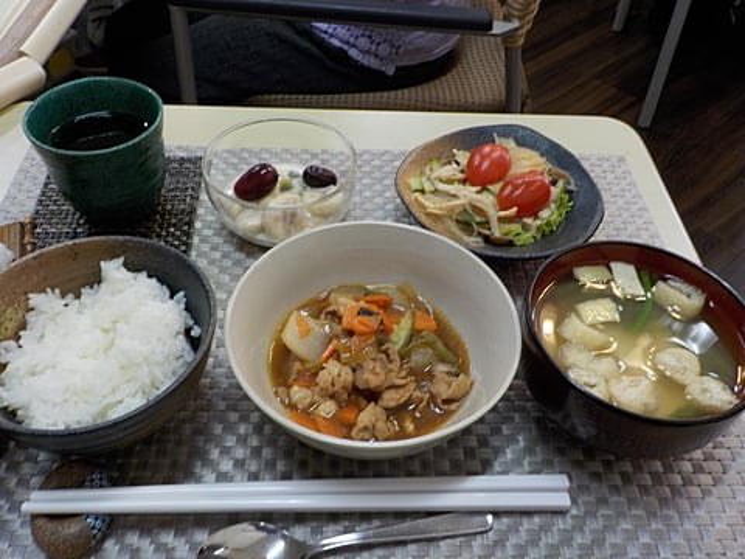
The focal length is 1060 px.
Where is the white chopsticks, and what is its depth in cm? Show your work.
Position in the image: (314, 497)
Edges: (25, 502), (565, 493)
Apparent size = √((565 - 25)² + (502 - 493)²) = 540 px
Real size ≈ 23.7 cm
Distance = focal length × real size / apparent size = 1060 × 23.7 / 540 = 46.5 cm
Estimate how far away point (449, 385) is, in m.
0.500
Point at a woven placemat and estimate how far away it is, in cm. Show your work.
Position in the image: (152, 227)
Edges: (36, 224), (196, 202)
Apparent size = √((196 - 36)² + (224 - 202)²) = 162 px
Real size ≈ 9.1 cm
Distance = focal length × real size / apparent size = 1060 × 9.1 / 162 = 59.5 cm
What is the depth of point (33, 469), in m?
0.478
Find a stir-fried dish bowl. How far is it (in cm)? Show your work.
Position in the image: (371, 337)
Edges: (225, 328), (520, 347)
Apparent size = √((520 - 225)² + (347 - 328)²) = 296 px
Real size ≈ 14.5 cm
Distance = focal length × real size / apparent size = 1060 × 14.5 / 296 = 51.9 cm
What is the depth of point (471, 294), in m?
0.531
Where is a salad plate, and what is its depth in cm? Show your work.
Position in the image: (523, 138)
Edges: (404, 160), (602, 213)
Apparent size = √((602 - 404)² + (213 - 160)²) = 205 px
Real size ≈ 12.0 cm
Distance = focal length × real size / apparent size = 1060 × 12.0 / 205 = 62.0 cm
